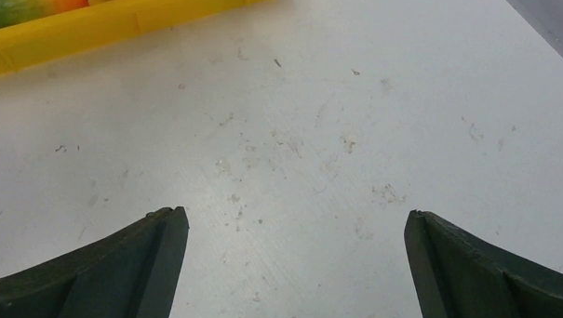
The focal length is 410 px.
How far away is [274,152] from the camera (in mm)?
420

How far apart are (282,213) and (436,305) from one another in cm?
28.6

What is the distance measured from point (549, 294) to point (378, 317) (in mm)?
330

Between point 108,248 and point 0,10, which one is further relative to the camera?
point 0,10

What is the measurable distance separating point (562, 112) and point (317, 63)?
324 mm

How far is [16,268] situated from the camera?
13.61 inches

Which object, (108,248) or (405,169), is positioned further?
(405,169)

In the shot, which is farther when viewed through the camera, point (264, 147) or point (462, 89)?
point (462, 89)

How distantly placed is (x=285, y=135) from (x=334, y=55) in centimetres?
12.5

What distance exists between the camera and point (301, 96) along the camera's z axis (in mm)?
451

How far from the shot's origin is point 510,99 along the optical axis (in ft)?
1.621

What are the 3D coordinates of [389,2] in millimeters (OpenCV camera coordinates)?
(143, -206, 527)

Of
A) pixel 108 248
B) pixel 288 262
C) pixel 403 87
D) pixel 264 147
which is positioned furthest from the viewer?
pixel 403 87

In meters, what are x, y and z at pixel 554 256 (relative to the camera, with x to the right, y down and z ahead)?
(0.297, 0.106, 0.419)

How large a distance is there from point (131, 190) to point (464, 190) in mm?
346

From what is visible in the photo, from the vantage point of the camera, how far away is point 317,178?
0.416 m

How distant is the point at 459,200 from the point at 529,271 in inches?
14.71

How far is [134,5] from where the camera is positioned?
15.39 inches

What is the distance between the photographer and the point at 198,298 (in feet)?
1.169

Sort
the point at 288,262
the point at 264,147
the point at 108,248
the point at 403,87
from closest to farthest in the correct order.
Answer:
the point at 108,248, the point at 288,262, the point at 264,147, the point at 403,87

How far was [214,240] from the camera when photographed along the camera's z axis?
0.378 meters

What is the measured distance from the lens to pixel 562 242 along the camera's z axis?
427mm

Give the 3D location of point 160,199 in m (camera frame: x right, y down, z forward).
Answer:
(-0.113, 0.038, 0.385)
